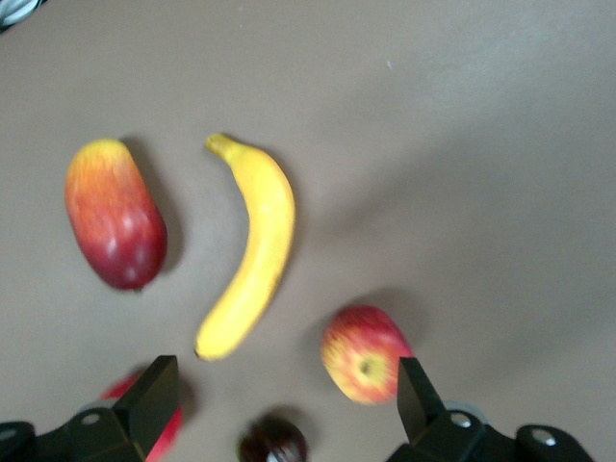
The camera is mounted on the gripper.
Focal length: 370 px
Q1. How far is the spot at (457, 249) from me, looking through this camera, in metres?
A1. The camera is 0.328 m from the spot at (457, 249).

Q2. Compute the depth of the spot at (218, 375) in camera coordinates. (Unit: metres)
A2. Roughly 0.352 m from the viewpoint.

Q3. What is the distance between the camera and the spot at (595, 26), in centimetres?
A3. Maybe 29.7 cm.

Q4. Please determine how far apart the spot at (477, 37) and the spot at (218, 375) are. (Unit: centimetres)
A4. I get 37.3 cm.

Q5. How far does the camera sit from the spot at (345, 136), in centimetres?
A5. That's 31.5 cm.

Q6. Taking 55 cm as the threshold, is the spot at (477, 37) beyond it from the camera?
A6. no

